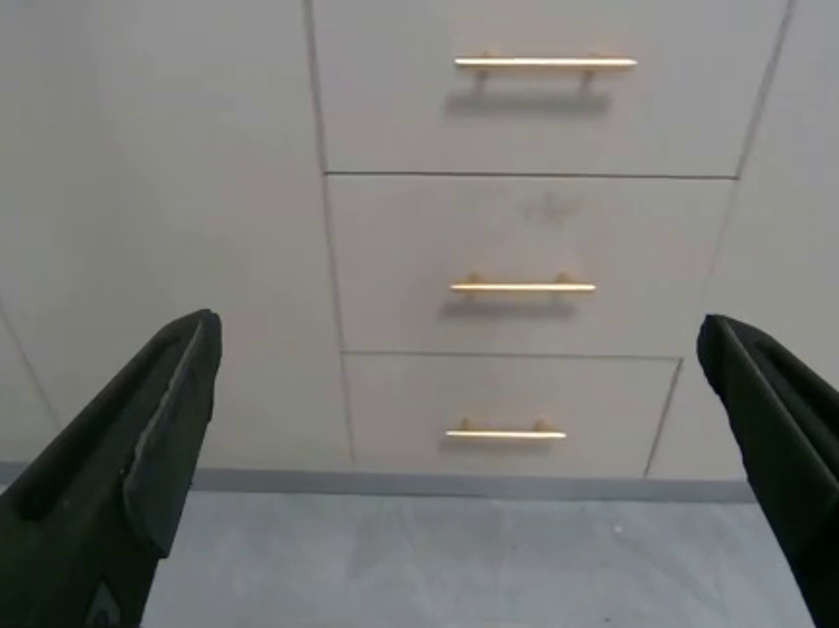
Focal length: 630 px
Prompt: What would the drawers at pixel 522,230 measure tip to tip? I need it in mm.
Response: Estimated 382 millimetres.

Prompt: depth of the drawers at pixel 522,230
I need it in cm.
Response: Depth: 63.2 centimetres.

